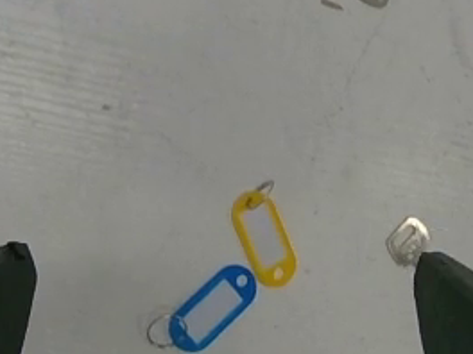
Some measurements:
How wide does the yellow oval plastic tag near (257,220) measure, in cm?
2.2

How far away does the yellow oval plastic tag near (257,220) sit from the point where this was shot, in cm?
33.5

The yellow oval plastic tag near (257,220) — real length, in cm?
4.8

